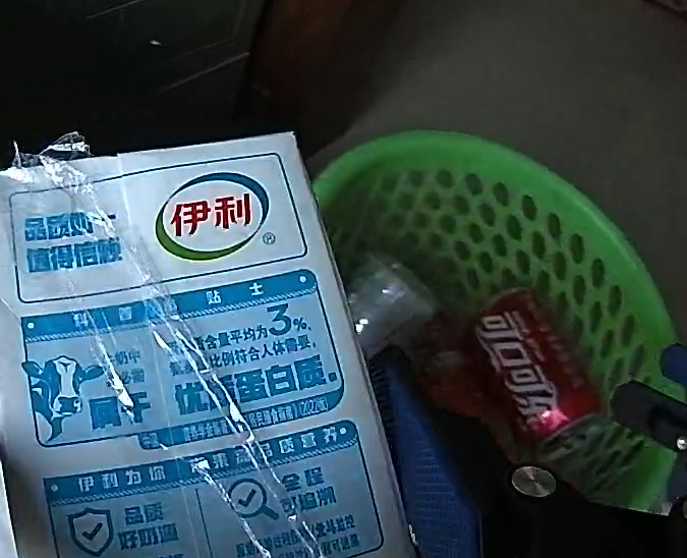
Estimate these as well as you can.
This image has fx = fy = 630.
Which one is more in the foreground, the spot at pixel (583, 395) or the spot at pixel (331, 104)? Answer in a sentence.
I'd say the spot at pixel (583, 395).

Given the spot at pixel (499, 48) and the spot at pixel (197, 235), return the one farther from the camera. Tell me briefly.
The spot at pixel (499, 48), by depth.

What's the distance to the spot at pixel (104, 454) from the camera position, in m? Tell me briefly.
Close to 0.09 metres.

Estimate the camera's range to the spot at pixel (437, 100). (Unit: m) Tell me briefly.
Approximately 1.75 metres.

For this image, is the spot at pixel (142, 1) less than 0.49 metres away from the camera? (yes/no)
no

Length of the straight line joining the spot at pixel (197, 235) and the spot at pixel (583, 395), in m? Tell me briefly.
Approximately 0.33 metres.

